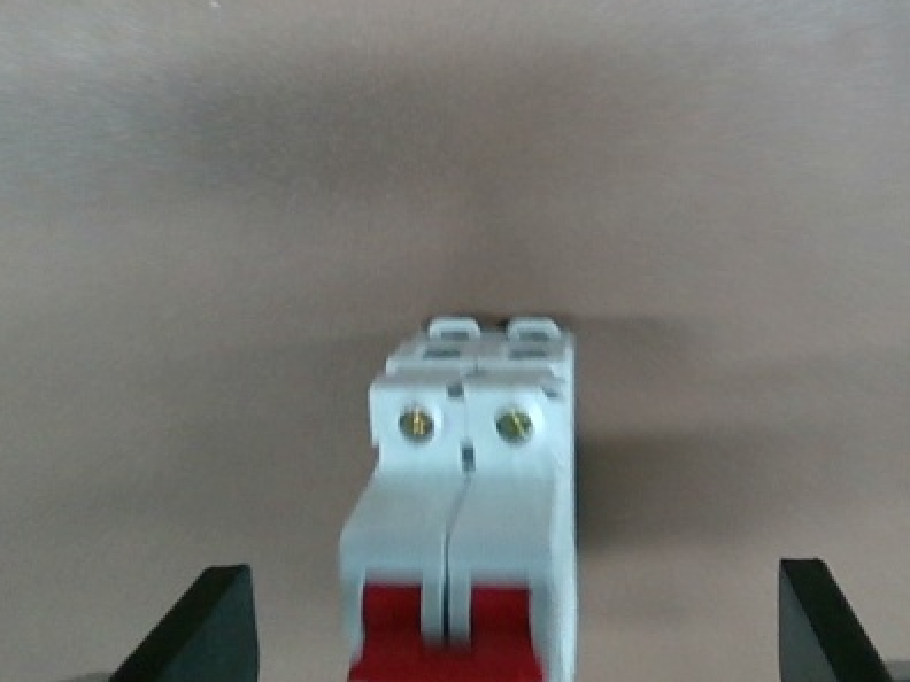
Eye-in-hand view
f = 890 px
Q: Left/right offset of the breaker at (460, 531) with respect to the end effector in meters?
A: left by 0.009 m
